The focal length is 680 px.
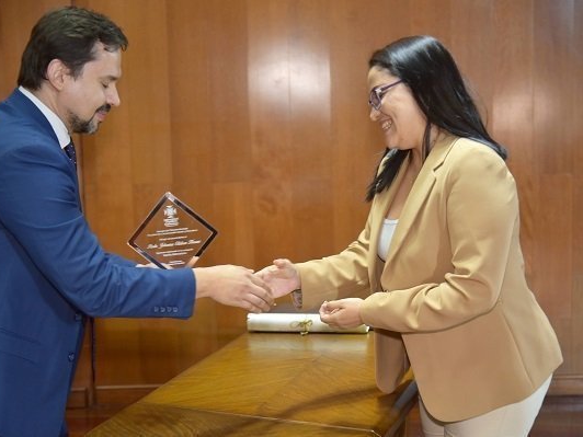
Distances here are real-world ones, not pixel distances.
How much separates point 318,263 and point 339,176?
173 cm

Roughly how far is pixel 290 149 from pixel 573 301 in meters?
1.93

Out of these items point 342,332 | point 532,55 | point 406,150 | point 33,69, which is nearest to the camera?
point 33,69

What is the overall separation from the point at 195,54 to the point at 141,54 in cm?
32

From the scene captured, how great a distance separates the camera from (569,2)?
3.93 meters

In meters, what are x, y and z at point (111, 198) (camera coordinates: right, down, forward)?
(-1.09, -0.12, 4.12)

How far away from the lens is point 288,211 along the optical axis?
162 inches

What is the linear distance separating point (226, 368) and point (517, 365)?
1037 millimetres

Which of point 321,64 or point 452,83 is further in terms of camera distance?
point 321,64

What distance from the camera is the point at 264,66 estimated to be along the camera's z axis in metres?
4.04

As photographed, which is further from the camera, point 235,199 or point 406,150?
point 235,199

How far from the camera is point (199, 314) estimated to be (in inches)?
167

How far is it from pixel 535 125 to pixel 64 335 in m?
3.16

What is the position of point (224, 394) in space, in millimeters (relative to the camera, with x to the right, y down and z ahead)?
(-209, 547, 2109)

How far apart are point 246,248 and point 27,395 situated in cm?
249

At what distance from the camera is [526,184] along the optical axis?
160 inches

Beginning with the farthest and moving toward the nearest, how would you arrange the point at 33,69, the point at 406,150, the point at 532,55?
1. the point at 532,55
2. the point at 406,150
3. the point at 33,69

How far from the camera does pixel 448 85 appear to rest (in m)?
1.90

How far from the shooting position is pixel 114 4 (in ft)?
13.1

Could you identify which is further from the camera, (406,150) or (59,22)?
(406,150)

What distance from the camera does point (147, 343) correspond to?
14.0ft

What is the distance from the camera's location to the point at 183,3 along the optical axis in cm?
400

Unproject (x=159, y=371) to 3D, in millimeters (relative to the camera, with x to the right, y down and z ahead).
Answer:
(-828, 962, 4258)
